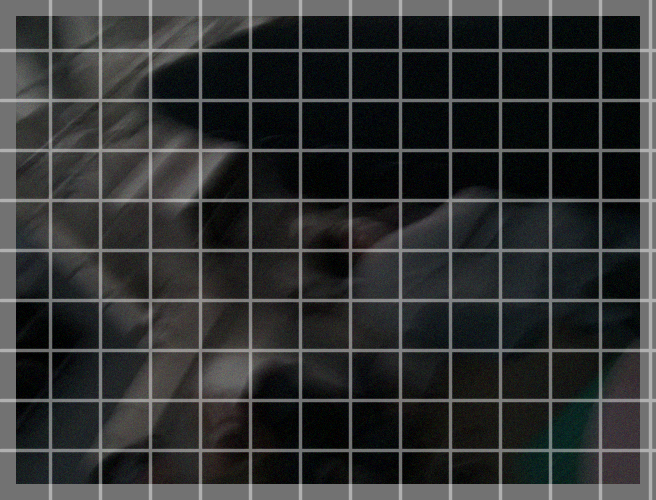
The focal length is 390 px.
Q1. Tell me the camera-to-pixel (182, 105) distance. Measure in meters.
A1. Around 0.077m

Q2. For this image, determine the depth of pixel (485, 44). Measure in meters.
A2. Around 0.055m

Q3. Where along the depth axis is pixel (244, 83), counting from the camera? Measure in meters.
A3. Around 0.069m

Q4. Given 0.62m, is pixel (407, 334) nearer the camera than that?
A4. Nope

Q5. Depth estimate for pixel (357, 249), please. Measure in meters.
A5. Around 1.095m

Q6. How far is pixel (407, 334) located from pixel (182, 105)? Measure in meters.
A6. Around 1.077m

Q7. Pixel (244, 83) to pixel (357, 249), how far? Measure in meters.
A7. Around 1.032m

